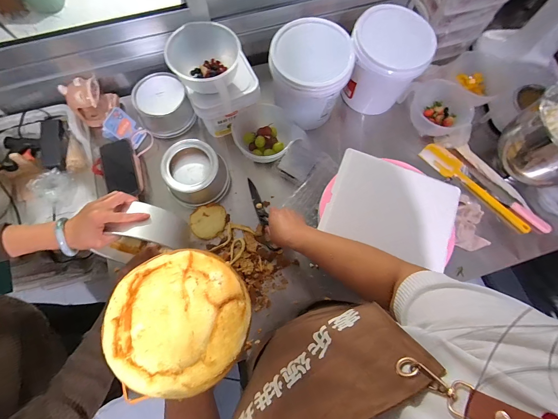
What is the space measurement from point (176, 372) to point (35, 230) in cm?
36.5

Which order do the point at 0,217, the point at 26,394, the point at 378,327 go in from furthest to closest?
the point at 0,217 → the point at 26,394 → the point at 378,327

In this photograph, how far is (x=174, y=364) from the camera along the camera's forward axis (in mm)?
361

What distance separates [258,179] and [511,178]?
2.178 ft

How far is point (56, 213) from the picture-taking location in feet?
2.349

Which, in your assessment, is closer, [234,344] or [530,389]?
[530,389]

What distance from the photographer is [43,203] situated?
69.9 cm

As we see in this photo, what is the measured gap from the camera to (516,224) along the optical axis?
72.8 cm

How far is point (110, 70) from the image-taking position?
2.508 ft

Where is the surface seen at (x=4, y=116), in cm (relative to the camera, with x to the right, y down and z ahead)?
(-73.6, -24.8, 75.0)

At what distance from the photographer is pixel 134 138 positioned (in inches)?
29.87

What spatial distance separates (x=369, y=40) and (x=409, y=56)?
0.571 feet

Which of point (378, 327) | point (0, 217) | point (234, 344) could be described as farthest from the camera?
point (0, 217)

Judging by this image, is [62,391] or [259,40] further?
[259,40]

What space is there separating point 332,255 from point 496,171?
1.939 feet

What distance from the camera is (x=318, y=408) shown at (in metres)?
0.282

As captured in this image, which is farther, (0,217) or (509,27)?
(509,27)

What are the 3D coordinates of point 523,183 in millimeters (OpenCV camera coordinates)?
(625, -66, 716)

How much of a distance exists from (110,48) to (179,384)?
0.825m

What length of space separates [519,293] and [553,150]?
0.935 metres

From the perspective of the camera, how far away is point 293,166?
0.742m

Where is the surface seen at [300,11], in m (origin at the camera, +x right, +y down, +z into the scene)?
(0.062, -0.585, 0.828)

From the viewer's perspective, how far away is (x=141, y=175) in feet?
2.428
